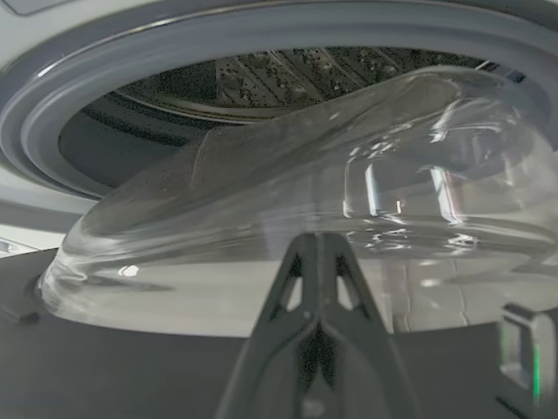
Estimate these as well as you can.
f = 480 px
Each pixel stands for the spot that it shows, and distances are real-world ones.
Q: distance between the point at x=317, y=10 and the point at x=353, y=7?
0.012 meters
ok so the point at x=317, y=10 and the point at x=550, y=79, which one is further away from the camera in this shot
The point at x=550, y=79
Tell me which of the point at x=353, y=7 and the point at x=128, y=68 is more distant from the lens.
The point at x=128, y=68
